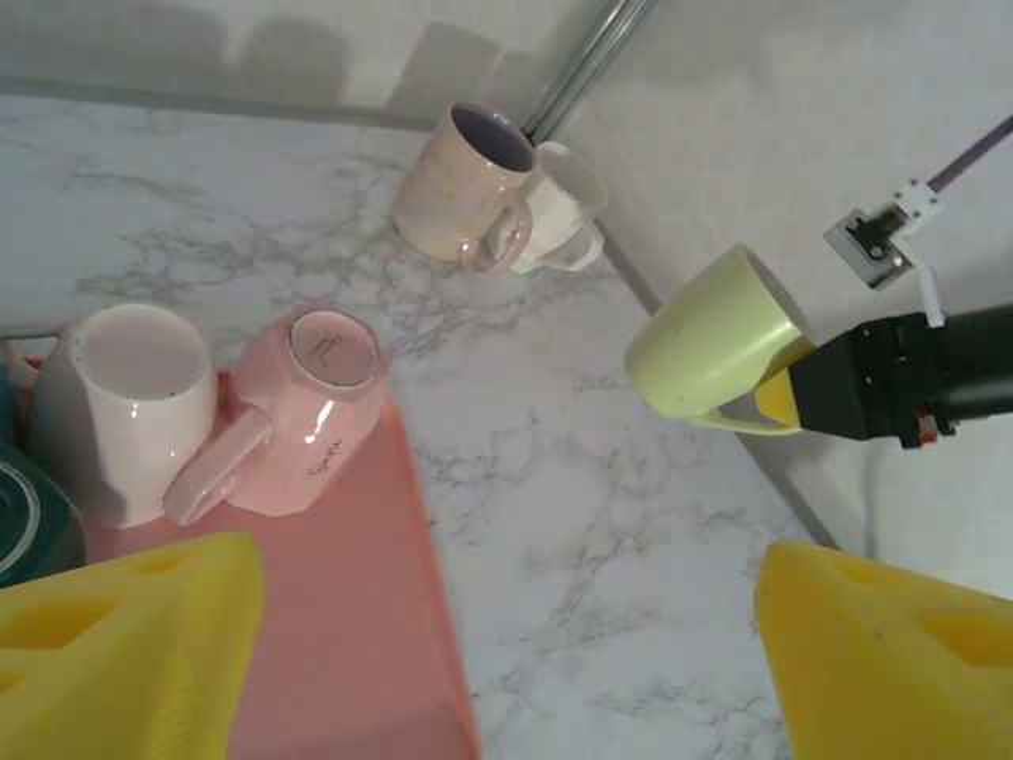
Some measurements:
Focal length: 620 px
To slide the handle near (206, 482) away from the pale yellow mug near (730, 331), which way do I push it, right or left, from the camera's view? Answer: left
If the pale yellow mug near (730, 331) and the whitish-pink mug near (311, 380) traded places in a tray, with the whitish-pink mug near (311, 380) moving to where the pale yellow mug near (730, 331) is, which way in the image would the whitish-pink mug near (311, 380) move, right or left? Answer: right
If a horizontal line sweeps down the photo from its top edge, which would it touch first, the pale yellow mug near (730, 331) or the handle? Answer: the pale yellow mug
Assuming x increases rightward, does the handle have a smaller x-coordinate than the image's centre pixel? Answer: yes
